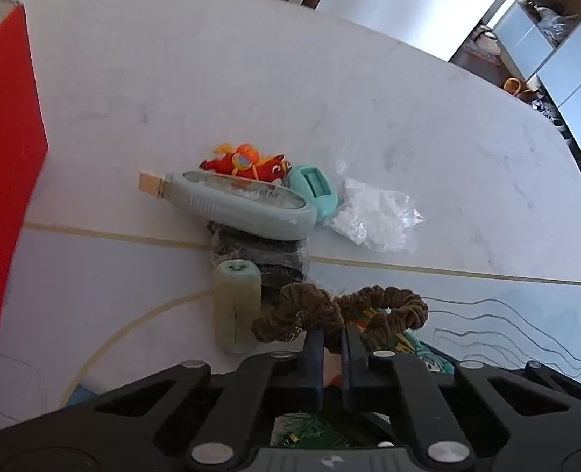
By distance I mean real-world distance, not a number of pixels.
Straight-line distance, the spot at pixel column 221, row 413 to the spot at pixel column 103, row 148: 216 millimetres.
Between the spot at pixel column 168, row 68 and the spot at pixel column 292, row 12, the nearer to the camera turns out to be the spot at pixel column 168, row 68.
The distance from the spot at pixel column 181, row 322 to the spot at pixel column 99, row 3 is 308 millimetres.
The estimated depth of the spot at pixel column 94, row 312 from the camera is 191 millimetres.
